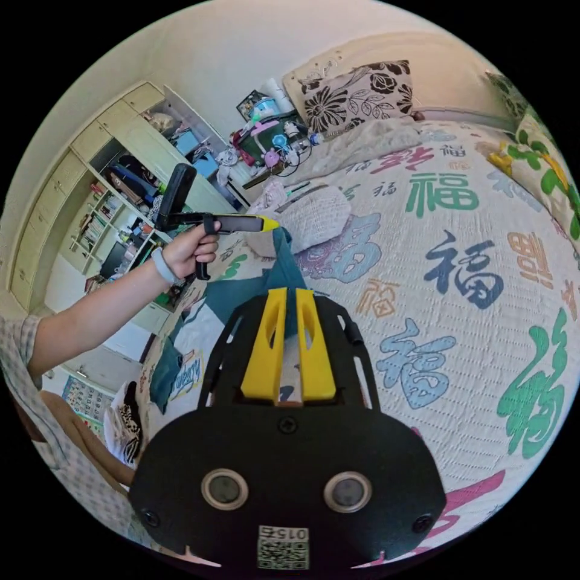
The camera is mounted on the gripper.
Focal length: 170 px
[request] What distance is there between the spot at (285, 388) and the spot at (177, 188) (cm)? Tell me briefly.
[reply] About 34.0 cm.
[request] What's the distance from my viewpoint to the spot at (405, 369) (cm)? Tell me briefly.
[reply] Roughly 14.5 cm.
[request] Which of the spot at (177, 188) or the spot at (193, 202) is the shorter distance from the camera? Tell me briefly.
[reply] The spot at (177, 188), I think.
[request] Looking at this photo, what's the depth of the spot at (285, 388) (cm)? Tell me briefly.
[reply] Somewhere near 21.0 cm.
[request] the spot at (385, 385) or the spot at (362, 291) nearer to camera
Tell me briefly.
[reply] That's the spot at (385, 385).
